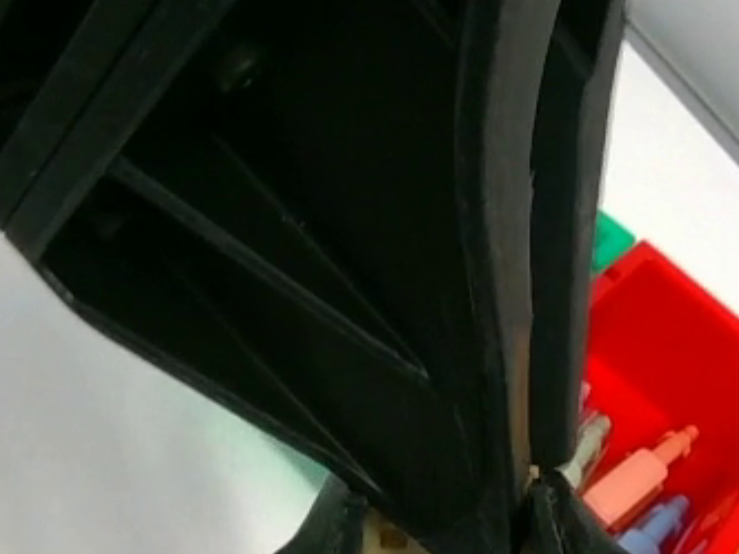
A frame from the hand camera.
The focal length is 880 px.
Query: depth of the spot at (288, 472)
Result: 15.3 inches.
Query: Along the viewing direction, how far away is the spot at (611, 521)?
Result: 15.0 inches.
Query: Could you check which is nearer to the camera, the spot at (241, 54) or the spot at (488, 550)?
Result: The spot at (241, 54).
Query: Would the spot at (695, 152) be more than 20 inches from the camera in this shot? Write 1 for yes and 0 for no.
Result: 1
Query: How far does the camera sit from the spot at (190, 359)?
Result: 4.7 inches.
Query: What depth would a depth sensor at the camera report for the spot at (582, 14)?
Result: 4.5 inches.
